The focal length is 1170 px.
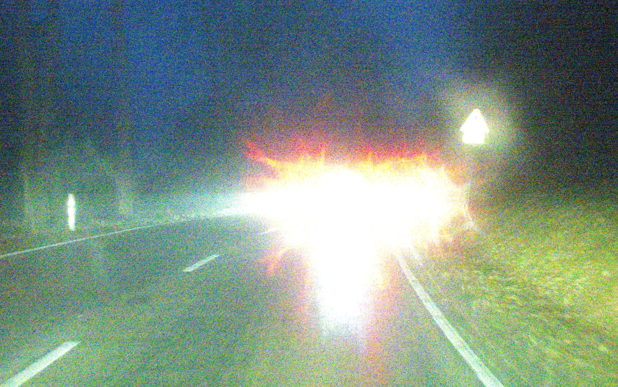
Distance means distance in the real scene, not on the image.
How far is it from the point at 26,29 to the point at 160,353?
33.4 meters

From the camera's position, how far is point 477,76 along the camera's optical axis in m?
34.4

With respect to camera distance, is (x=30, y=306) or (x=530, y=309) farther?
(x=30, y=306)

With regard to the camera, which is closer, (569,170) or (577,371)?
(577,371)

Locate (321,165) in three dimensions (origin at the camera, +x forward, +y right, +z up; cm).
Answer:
(2577, 27, 62)

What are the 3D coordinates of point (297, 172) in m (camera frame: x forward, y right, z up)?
(25.84, -0.25, 0.45)

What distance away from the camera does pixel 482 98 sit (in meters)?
34.4

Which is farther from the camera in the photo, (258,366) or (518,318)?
(518,318)

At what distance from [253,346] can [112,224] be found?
18053mm

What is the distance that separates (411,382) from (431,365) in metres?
0.87

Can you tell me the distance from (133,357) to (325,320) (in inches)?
116

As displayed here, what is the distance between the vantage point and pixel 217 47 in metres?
67.2

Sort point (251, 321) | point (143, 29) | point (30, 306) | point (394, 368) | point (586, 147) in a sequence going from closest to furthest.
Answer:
point (394, 368) → point (251, 321) → point (30, 306) → point (586, 147) → point (143, 29)

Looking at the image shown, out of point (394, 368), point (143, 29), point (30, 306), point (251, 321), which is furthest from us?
point (143, 29)

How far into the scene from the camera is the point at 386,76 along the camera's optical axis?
34606mm

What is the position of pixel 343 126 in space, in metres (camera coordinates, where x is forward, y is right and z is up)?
(25.76, 0.76, 1.47)

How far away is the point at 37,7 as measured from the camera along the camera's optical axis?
41535 millimetres

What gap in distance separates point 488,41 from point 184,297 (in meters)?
22.0

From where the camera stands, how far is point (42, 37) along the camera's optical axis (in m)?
41.7

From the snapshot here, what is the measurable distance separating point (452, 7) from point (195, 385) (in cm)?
2708

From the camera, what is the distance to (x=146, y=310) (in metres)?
12.9

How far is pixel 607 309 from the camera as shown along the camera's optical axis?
1138 cm

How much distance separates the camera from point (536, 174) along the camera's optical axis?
34265mm
